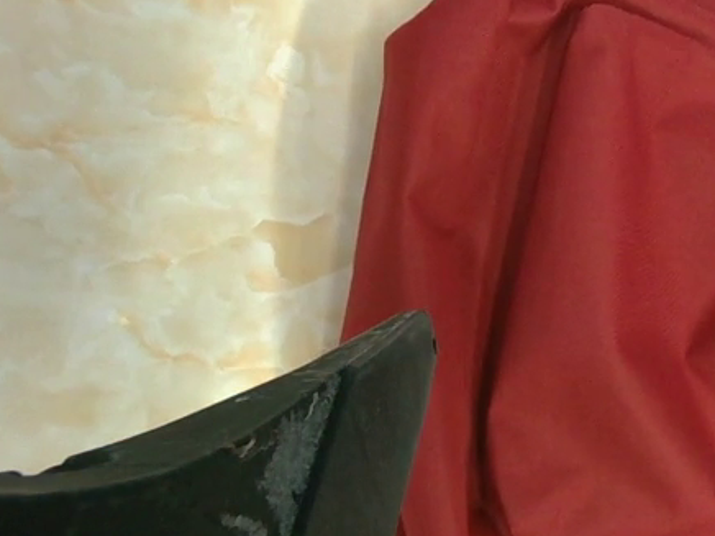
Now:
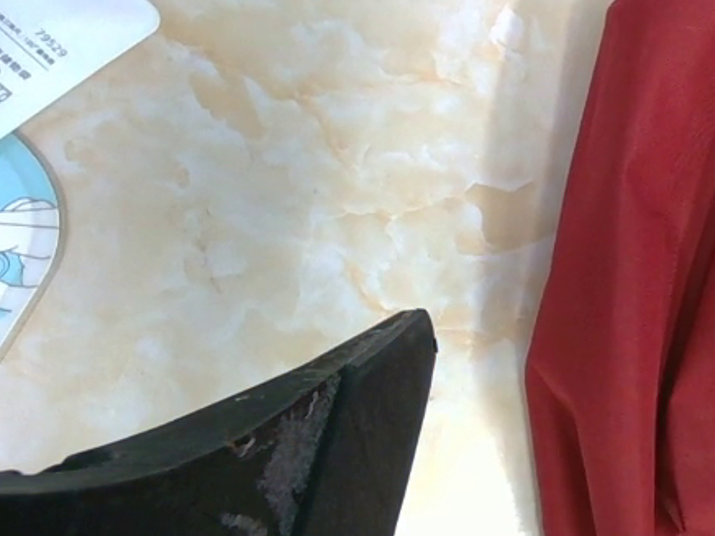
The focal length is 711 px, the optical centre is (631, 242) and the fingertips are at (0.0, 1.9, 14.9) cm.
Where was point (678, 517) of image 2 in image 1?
[503, 526]
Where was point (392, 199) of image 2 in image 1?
[171, 242]
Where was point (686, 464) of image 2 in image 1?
[508, 474]
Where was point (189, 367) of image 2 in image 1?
out of view
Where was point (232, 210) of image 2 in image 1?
out of view
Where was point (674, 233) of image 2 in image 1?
[474, 251]
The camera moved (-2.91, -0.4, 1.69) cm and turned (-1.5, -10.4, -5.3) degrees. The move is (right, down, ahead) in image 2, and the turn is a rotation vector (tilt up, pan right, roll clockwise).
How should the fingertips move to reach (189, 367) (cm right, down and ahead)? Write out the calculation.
In image 1: out of view, so can't triangulate
Depth ≈ 24.5 cm
Right of the camera ≈ -15.4 cm
Down from the camera ≈ 4.4 cm
Offset = (right, down, depth) - fingertips = (-15.4, 4.4, 24.5) - (0.0, 1.9, 14.9) = (-15.4, 2.5, 9.6) cm
Between the fingers? no
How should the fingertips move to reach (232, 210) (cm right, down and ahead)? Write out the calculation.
In image 1: out of view, so can't triangulate
Depth ≈ 25.2 cm
Right of the camera ≈ -14.3 cm
Down from the camera ≈ -1.2 cm
Offset = (right, down, depth) - fingertips = (-14.3, -1.2, 25.2) - (0.0, 1.9, 14.9) = (-14.3, -3.1, 10.3) cm
Between the fingers? no
